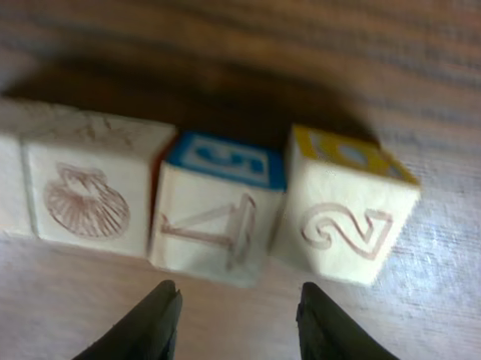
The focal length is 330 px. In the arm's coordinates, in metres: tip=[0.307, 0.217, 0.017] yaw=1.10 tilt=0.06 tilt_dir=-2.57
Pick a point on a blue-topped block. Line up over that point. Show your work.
Blue-topped block: at (214, 225)
Where the gripper would land: (240, 246)
Gap right in the image ≈ -0.005 m
Gap up in the image ≈ 0.027 m
Image right, in the arm's axes = (cos(yaw), sin(yaw)) = (cos(1.10), sin(1.10)) = (0.454, 0.891)
Image up, in the arm's axes = (-sin(yaw), cos(yaw)) = (-0.891, 0.454)
Move = gap right × image right + gap up × image up = -0.005 × (0.454, 0.891) + 0.027 × (-0.891, 0.454) = (-0.026, 0.008) m
Goal = tip + move = (0.307, 0.217) + (-0.026, 0.008) = (0.281, 0.225) m
Distance to move = √((-0.026)² + 0.008²) = 0.027 m
Lined up to begin with (within 0.02 m)? 0.027 ≥ 0.02, so no
